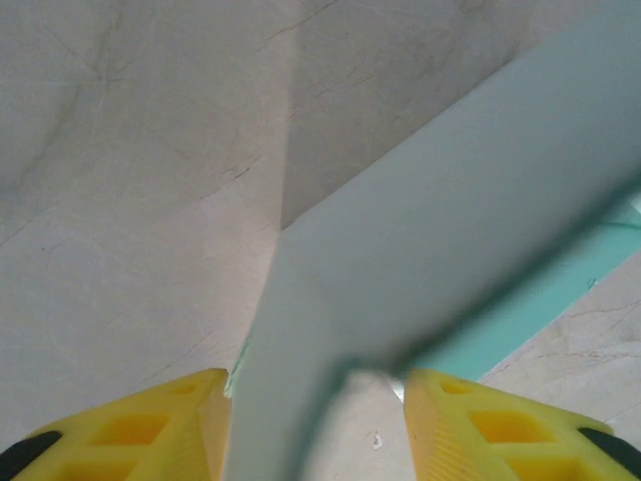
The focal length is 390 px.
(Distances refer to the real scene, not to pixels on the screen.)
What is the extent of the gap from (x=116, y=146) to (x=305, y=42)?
9.7cm

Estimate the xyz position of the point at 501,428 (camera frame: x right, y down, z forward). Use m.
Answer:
(0.034, 0.034, 0.072)

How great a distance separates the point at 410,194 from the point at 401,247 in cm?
2.6

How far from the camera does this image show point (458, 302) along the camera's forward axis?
0.210 m

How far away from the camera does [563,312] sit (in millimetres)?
234

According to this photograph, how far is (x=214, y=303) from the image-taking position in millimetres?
193

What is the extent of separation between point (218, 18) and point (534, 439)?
0.186m

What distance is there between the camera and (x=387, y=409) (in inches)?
8.76

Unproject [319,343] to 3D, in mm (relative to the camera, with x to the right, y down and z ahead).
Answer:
(3, 51, 199)

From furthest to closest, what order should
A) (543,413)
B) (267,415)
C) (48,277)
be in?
1. (267,415)
2. (48,277)
3. (543,413)

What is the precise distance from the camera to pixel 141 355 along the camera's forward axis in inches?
7.52

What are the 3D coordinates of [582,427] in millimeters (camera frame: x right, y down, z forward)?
(44, 30, 63)

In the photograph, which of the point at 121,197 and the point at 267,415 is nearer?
the point at 121,197

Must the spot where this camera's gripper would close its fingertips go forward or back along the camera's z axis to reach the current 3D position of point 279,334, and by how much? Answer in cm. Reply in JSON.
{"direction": "forward", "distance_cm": 10.3}

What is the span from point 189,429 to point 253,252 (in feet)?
0.426

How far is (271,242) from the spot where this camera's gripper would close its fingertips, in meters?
0.109

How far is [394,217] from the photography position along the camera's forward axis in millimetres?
195

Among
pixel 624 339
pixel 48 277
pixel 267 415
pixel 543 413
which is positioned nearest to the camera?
pixel 543 413

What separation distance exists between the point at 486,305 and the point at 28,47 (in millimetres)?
246

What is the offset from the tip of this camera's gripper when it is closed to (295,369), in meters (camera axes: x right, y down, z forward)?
(-0.010, 0.030, 0.107)

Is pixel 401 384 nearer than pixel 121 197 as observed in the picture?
No

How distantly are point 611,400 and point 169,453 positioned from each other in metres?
0.299

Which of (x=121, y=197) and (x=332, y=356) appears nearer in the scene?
(x=121, y=197)

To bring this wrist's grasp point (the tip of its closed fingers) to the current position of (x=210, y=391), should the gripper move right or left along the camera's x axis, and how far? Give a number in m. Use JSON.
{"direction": "left", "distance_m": 0.022}

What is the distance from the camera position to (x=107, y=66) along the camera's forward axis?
0.546ft

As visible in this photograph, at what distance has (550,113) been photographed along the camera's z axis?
201mm

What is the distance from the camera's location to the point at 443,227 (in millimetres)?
202
